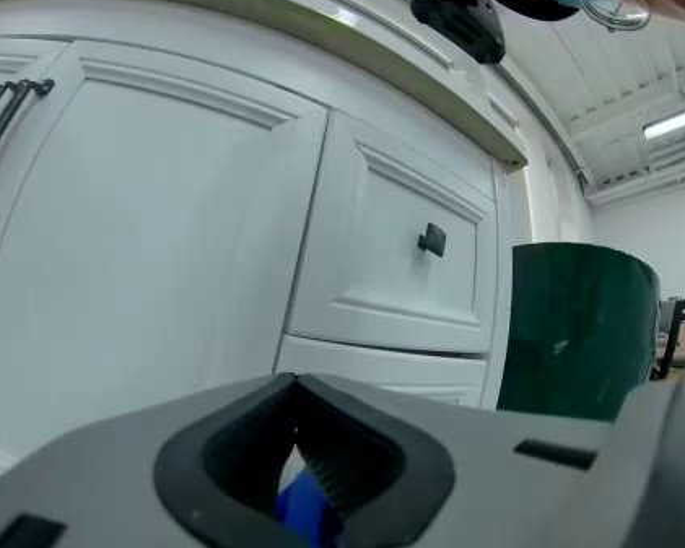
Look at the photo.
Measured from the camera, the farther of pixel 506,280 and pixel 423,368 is pixel 506,280.
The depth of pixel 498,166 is 0.388 m.
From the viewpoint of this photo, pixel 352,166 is 0.230 m away.
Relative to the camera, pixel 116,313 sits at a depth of 0.129 m.
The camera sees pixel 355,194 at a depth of 0.229 m.
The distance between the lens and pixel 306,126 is 0.210 m.
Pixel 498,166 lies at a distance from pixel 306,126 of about 0.360 m.
